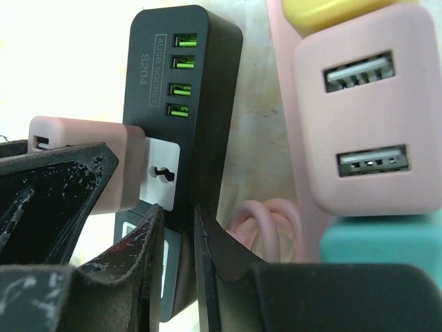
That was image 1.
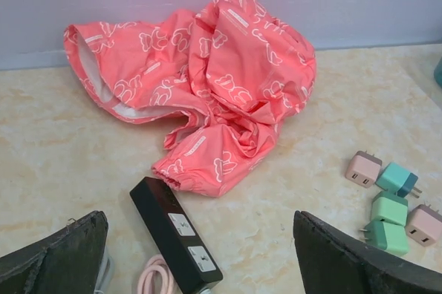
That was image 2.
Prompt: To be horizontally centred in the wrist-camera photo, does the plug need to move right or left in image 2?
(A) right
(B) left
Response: (B) left

